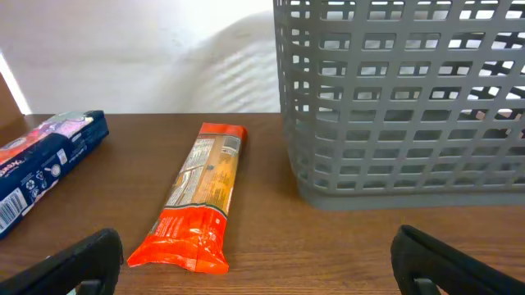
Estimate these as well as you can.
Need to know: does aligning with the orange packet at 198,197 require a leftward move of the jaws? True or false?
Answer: true
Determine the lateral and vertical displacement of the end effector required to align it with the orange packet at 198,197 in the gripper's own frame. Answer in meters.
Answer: left: 0.075 meters, down: 0.117 meters
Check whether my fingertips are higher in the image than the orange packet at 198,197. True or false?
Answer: false
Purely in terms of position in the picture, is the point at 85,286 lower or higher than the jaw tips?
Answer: lower
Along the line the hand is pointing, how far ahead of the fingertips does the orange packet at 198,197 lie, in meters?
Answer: 0.185 meters
